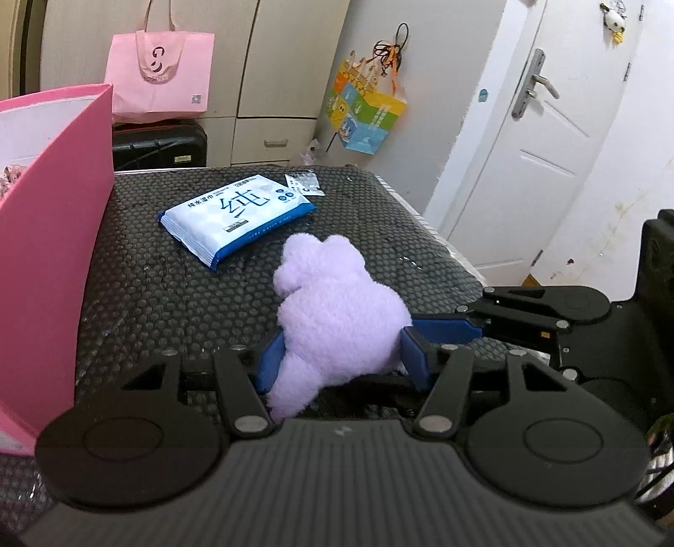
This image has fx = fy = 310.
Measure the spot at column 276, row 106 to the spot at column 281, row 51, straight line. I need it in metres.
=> Roughly 0.213 m.
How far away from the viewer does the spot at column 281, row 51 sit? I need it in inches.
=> Roughly 35.5 in.
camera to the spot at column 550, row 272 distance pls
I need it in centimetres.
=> Roughly 136.2 cm.
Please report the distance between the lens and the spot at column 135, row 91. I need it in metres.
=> Roughly 0.617 m.
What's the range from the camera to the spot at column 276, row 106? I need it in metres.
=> Roughly 1.044 m.
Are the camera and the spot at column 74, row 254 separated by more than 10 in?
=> No.
